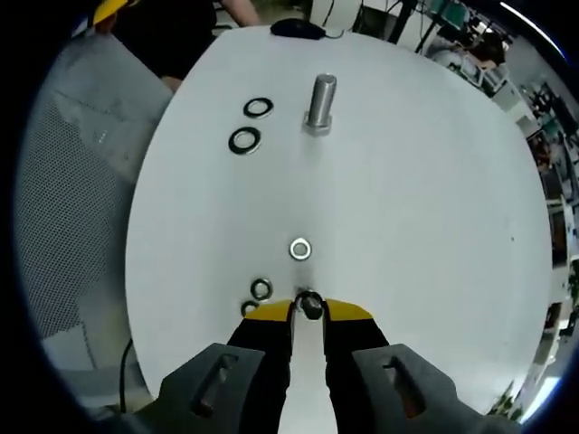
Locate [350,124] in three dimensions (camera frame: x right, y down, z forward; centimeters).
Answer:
(6.0, -10.9, 19.8)

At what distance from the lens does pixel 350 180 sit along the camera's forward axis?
0.18 metres

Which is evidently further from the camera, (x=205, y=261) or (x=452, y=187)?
(x=452, y=187)

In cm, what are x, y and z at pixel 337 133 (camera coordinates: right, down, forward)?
(4.2, -9.3, 19.3)

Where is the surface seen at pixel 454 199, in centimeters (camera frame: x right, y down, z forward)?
(20.4, -2.4, 18.9)

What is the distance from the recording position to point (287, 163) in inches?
7.08

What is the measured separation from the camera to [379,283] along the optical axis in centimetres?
15.9

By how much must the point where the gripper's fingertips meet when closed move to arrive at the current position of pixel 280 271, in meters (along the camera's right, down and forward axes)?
(-0.028, -0.010, 0.029)

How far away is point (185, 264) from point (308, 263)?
0.11 meters

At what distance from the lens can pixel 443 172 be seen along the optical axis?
0.644 ft

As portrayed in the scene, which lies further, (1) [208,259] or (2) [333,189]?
(2) [333,189]

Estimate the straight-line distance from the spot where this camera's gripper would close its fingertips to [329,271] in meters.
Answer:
0.04

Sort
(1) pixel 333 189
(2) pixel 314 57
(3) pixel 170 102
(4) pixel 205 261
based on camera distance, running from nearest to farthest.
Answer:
(4) pixel 205 261 < (1) pixel 333 189 < (3) pixel 170 102 < (2) pixel 314 57

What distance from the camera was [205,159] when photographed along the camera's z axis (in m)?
0.18

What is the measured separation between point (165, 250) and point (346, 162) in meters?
0.20

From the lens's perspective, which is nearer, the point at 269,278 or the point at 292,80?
the point at 269,278

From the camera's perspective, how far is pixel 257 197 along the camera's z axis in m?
0.17

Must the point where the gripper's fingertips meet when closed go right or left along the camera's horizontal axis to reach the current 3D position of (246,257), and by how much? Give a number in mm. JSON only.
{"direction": "left", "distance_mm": 57}

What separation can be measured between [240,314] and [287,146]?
0.17m

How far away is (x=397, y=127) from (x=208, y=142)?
0.23 meters

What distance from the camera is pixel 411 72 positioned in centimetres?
25.4

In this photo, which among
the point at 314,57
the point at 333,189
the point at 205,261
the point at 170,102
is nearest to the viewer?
the point at 205,261

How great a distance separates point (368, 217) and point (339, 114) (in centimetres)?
12.7

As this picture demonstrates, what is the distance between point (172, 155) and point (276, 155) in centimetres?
12.4

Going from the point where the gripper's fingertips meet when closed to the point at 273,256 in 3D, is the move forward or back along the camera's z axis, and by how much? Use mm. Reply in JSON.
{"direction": "forward", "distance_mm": 32}

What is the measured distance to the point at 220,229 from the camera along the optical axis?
6.35 inches

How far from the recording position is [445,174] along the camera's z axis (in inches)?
7.72
